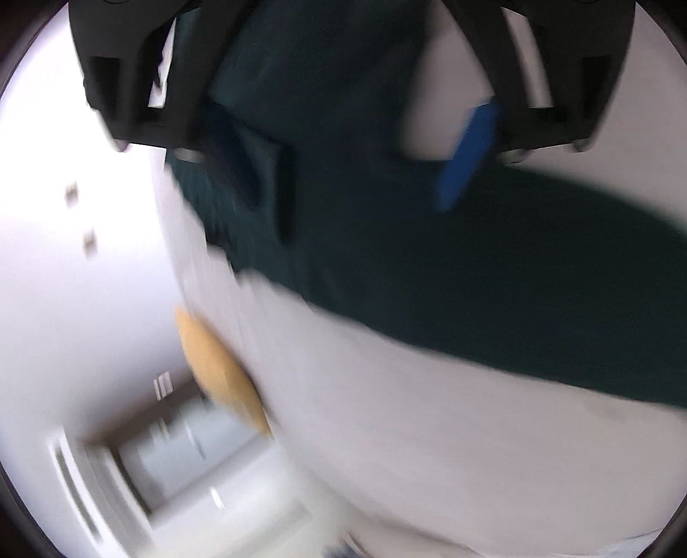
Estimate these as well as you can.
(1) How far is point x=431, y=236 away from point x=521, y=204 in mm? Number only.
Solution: 58
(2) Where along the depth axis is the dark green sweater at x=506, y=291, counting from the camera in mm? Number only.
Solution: 135
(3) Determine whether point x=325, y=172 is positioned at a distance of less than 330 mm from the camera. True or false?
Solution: true
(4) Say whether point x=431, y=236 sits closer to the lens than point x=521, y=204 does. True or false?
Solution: false
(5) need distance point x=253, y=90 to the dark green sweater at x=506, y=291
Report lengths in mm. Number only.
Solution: 237
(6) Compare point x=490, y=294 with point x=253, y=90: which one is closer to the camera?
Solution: point x=490, y=294
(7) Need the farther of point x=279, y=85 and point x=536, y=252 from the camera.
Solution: point x=279, y=85
